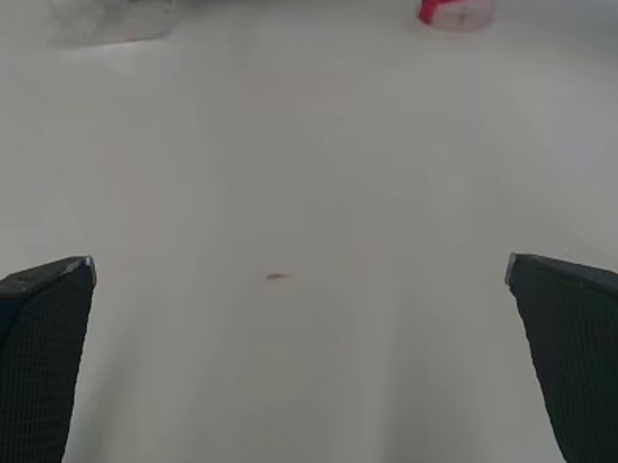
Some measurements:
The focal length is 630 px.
Please compare point [234, 45] and point [606, 376] and say which is nearer to the camera. Reply in plain English.
Pretty sure it's point [606, 376].
Please compare point [432, 26] and point [402, 381] and say which is nearer to the camera. Reply in plain English.
Pretty sure it's point [402, 381].
What's the depth to point [239, 381]? Reply in plain English.
Its depth is about 18 cm.
